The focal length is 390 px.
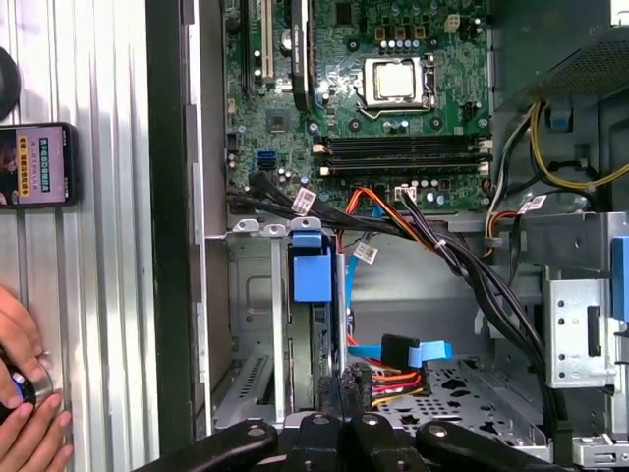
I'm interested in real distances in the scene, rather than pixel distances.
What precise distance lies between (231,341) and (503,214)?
0.272 meters

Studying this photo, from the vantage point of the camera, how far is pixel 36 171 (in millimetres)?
368

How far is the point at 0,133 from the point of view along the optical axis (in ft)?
1.214

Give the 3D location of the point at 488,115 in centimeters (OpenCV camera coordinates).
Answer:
(16.2, -11.6, 35.8)

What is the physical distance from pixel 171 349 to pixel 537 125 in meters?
0.341

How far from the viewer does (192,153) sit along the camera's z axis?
0.688 ft

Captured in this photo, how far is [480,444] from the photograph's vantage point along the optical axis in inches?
4.12

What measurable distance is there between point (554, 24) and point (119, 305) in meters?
0.438

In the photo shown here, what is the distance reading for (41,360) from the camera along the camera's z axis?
0.385m

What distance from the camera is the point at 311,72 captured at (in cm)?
29.6

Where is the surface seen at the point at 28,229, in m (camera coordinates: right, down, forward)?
(-0.285, -0.011, 0.383)

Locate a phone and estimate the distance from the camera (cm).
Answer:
[34,165], 36.8 cm

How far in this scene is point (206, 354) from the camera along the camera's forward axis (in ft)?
0.701

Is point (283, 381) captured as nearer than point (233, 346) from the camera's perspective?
Yes

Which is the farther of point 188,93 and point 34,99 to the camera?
point 34,99

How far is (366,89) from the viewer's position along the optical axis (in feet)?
1.163

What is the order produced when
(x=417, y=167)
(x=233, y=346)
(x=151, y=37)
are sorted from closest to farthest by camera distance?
1. (x=151, y=37)
2. (x=417, y=167)
3. (x=233, y=346)

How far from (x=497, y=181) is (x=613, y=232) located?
148 mm
